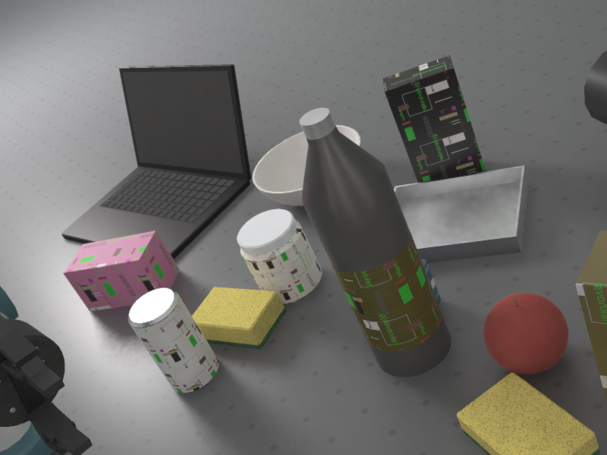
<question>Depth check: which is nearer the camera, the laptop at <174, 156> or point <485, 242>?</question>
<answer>Point <485, 242>.</answer>
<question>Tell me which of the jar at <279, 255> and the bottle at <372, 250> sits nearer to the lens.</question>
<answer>The bottle.</answer>
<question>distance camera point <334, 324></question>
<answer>~40.5 inches.</answer>
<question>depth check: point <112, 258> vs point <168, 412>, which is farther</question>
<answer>Point <112, 258>.</answer>
